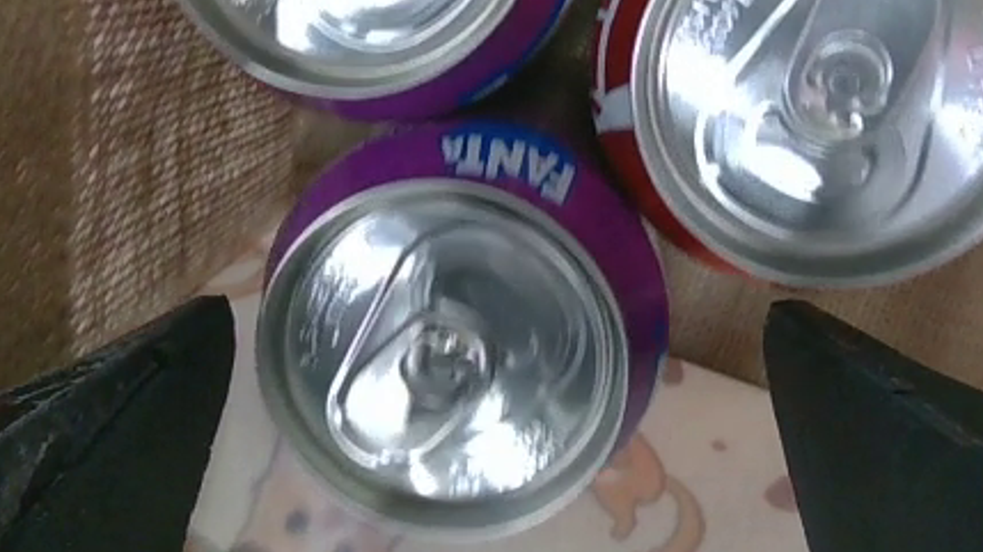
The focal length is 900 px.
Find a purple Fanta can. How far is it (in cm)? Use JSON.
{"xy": [464, 321], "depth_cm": 12.1}
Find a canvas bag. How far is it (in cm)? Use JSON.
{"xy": [81, 161], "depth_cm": 12.2}
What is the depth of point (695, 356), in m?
0.24
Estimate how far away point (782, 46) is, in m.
0.11
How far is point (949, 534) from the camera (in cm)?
8.7
